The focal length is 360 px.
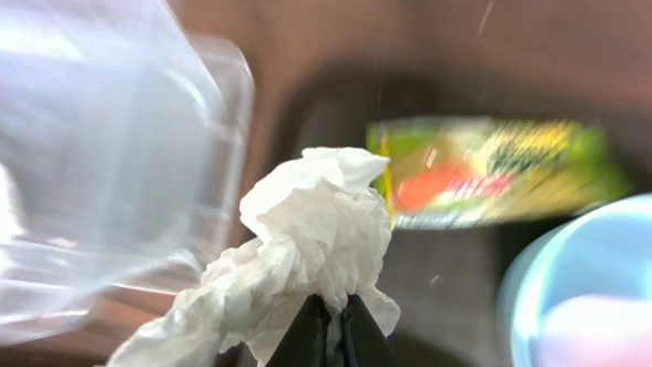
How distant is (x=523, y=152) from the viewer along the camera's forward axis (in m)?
0.196

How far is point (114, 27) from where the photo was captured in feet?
0.727

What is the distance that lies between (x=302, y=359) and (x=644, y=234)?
189 millimetres

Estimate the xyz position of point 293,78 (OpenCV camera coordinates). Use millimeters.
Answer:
(-19, -62, 212)

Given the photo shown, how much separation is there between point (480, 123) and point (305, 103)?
100 mm

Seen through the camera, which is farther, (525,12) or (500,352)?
(525,12)

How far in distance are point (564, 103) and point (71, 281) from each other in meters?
0.300

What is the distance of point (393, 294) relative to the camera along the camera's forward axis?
0.643ft

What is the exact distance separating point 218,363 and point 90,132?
6.00 inches

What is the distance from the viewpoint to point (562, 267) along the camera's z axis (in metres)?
0.188

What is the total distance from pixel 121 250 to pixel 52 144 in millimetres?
76

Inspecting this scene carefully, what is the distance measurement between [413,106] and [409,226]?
2.70 inches

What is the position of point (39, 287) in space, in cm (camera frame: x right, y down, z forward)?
(-16.4, 6.0, 20.5)

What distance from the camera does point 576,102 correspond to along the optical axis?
0.666 feet

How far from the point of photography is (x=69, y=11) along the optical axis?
0.224m

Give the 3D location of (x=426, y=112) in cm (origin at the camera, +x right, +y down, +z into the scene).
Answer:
(5.8, -4.1, 20.7)

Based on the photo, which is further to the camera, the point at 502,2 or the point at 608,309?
the point at 502,2

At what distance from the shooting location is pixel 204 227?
0.203 metres

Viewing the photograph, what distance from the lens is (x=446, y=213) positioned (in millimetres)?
194

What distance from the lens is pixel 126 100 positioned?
0.214 metres

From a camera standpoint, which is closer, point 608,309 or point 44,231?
point 608,309
